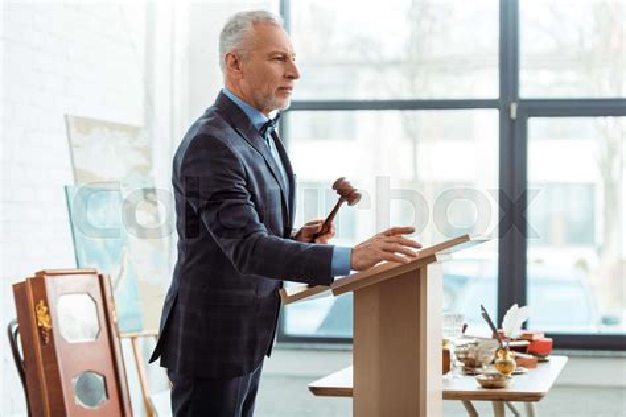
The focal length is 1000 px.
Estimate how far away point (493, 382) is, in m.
2.79
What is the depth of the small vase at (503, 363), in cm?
291.4
